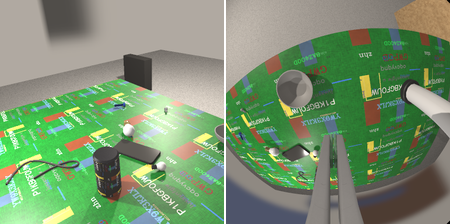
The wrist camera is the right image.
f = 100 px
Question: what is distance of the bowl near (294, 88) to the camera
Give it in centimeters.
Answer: It's about 27.7 cm away.

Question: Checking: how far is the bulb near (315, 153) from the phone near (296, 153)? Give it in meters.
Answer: 0.105 m

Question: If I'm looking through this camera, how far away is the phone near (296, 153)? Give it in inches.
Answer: About 16.3 in.

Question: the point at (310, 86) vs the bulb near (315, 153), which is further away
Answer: The bulb near (315, 153) is the more distant one.

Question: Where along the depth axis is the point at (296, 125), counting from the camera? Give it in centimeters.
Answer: Around 34.6 cm.

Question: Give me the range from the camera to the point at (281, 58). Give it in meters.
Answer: I'd say 0.233 m.

